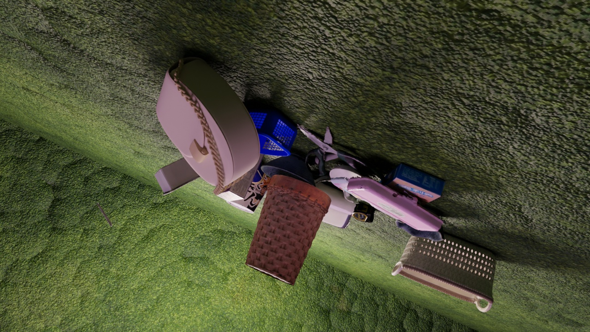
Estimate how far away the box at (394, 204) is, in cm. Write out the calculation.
Edge pixels: (347, 180), (441, 226)
Actual size ≈ 21.0 cm
Size in the image = √((441 − 347)² + (226 − 180)²) = 105 px
Focal length ≈ 420 px
Distance from the camera = focal length × actual size / size in the image = 420 × 21.0 / 105 = 84.0 cm
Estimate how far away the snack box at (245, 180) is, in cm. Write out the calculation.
Edge pixels: (218, 196), (263, 154)
Actual size ≈ 14.4 cm
Size in the image = √((263 − 218)² + (196 − 154)²) = 62 px
Distance from the camera = focal length × actual size / size in the image = 420 × 14.4 / 62 = 97.5 cm
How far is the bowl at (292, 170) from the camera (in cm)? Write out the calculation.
Edge pixels: (261, 167), (313, 177)
Actual size ≈ 12.3 cm
Size in the image = √((313 − 261)² + (177 − 167)²) = 53 px
Distance from the camera = focal length × actual size / size in the image = 420 × 12.3 / 53 = 97.5 cm
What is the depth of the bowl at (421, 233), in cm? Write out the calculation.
Edge pixels: (396, 225), (443, 235)
Actual size ≈ 11.0 cm
Size in the image = √((443 − 396)² + (235 − 225)²) = 48 px
Distance from the camera = focal length × actual size / size in the image = 420 × 11.0 / 48 = 96.2 cm
